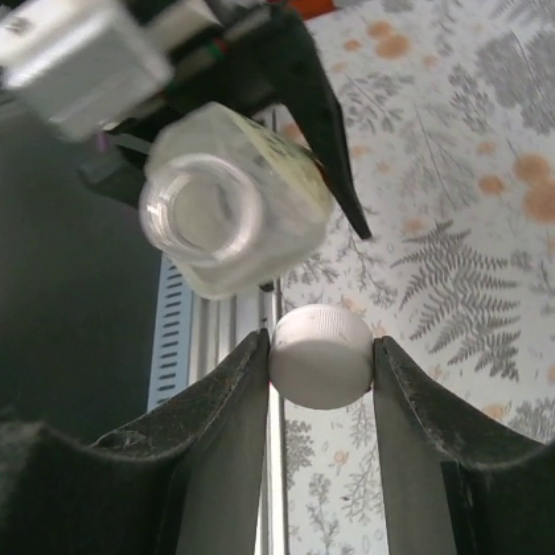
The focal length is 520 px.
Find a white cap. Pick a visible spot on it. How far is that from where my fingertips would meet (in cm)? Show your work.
Where the fingertips would meet: at (321, 346), depth ≈ 14.9 cm
White cap: at (321, 356), depth ≈ 13.6 cm
Forward = object depth - fingertip depth = 13.6 - 14.9 = -1.3 cm
Right of the fingertips ≈ 0.0 cm
Down from the fingertips ≈ 0.1 cm
Straight-line distance = √(forward² + right² + down²) = √((-1.3)² + 0.0² + 0.1²) = 1.3 cm
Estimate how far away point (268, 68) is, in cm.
19.7
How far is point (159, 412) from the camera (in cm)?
8.9
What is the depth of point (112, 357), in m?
0.516
